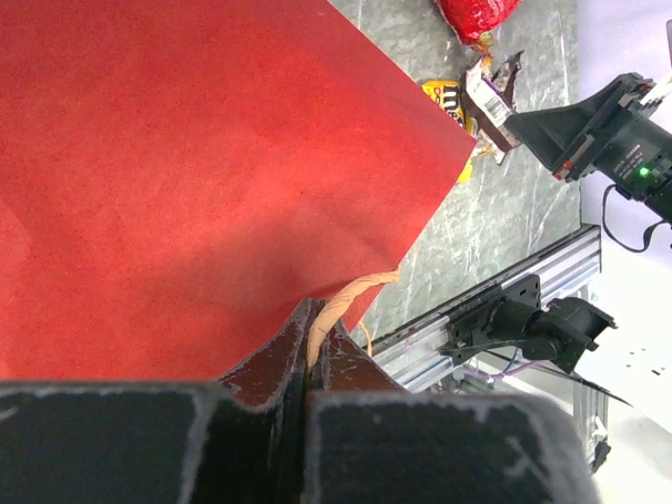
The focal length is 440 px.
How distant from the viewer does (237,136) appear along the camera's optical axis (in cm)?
17.6

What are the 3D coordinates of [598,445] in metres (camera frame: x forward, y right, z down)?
(0.931, 0.572, 0.423)

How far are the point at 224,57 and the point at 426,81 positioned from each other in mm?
374

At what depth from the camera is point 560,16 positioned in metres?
0.616

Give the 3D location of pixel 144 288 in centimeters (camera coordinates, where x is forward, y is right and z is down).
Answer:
(16.2, -7.1, 1.4)

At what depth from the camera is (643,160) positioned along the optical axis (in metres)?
0.374

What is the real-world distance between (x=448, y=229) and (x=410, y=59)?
21.3cm

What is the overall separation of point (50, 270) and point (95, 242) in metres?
0.018

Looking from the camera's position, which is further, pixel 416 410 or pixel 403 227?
pixel 403 227

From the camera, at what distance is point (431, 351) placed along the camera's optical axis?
0.589m

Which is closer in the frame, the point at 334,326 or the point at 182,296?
the point at 334,326

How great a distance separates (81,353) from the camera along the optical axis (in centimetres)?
15.1

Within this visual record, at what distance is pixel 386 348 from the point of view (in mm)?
545

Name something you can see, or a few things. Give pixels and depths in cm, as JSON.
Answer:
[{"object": "red wall", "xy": [183, 154], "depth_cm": 17.2}]

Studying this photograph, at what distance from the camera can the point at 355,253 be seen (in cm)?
17.2

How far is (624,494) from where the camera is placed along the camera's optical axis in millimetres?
958

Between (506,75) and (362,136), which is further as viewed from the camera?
(506,75)

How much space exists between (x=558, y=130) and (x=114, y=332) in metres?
0.431
